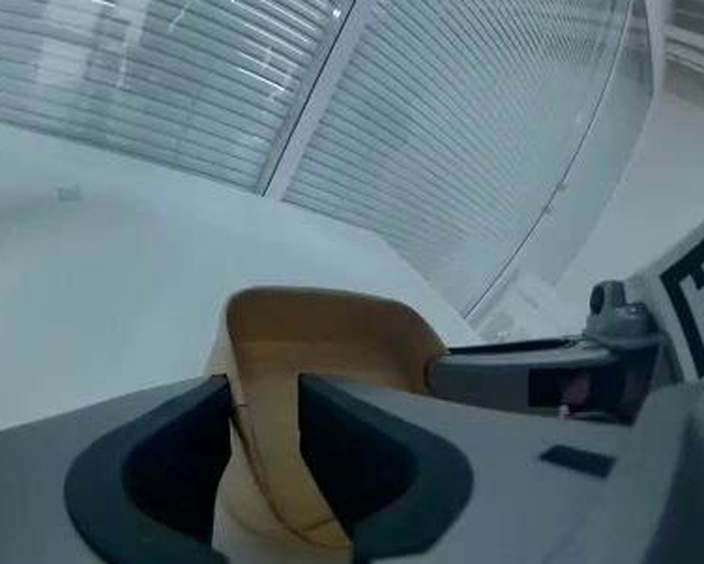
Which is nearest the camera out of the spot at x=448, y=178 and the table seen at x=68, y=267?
table seen at x=68, y=267
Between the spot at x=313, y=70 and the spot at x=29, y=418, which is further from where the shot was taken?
spot at x=313, y=70
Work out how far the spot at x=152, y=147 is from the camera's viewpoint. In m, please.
0.306
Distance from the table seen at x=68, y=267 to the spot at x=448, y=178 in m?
0.741
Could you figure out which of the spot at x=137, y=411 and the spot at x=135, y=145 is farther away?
spot at x=135, y=145
